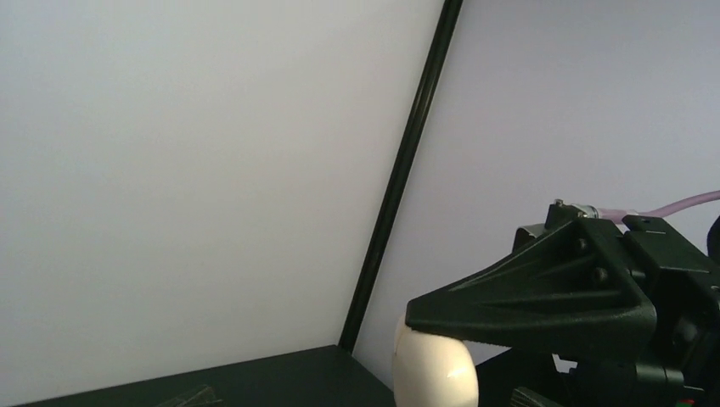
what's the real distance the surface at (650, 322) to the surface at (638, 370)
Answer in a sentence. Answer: From the surface at (650, 322) to the surface at (638, 370) it is 2.3 cm.
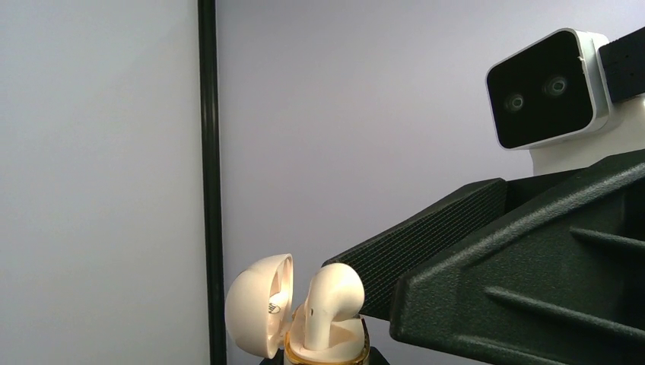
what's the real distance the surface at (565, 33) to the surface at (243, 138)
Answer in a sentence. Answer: From the surface at (565, 33) to the surface at (243, 138) it is 70.0 cm.
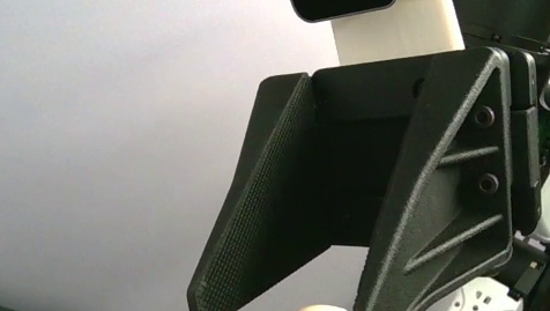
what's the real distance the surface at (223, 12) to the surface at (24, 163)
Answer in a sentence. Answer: From the surface at (223, 12) to the surface at (24, 163) it is 34.3 cm.
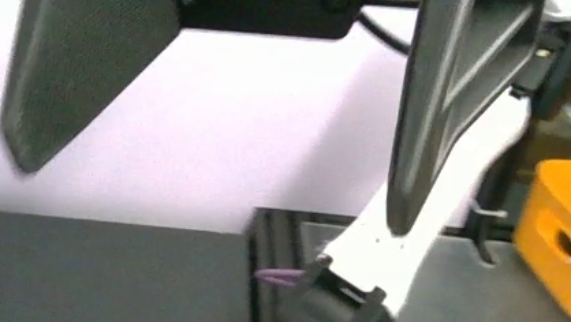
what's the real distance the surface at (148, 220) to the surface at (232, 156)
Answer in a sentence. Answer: From the surface at (148, 220) to the surface at (232, 156) it is 14.4 cm.
